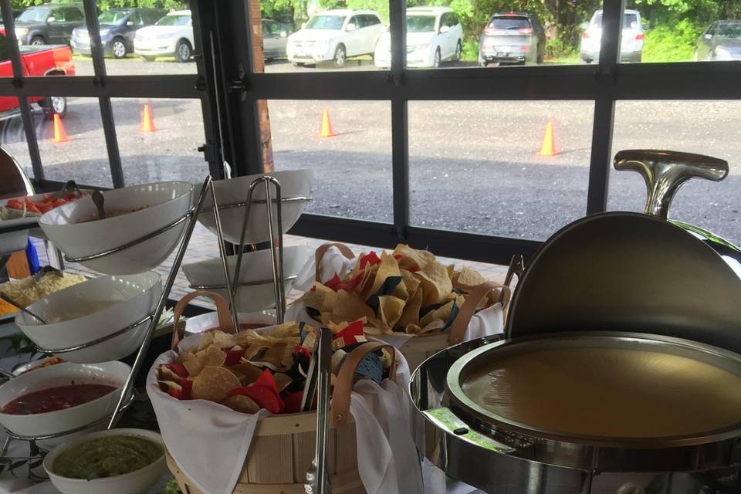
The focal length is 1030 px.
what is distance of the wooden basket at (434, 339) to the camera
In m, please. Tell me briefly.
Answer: Depth: 1.70m.
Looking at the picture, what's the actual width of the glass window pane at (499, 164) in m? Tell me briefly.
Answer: Maybe 0.51m.
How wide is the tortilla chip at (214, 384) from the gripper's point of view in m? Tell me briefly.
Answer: Something like 0.06m.
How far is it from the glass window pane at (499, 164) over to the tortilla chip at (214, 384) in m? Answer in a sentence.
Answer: I'd say 1.86m.
